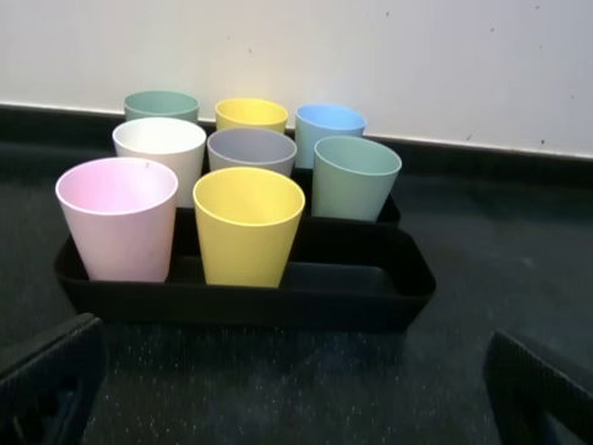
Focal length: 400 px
Who's farther from the camera here, the point at (x=449, y=127) or the point at (x=371, y=41)?
The point at (x=449, y=127) is more distant.

Need depth of the point at (x=351, y=371) from the camera.
Somewhere near 27.5 cm.

Of the point at (x=551, y=284) and the point at (x=293, y=373), is the latter farther from the camera?
no

please estimate depth for the point at (x=89, y=36)
Looks like 42.9 cm.

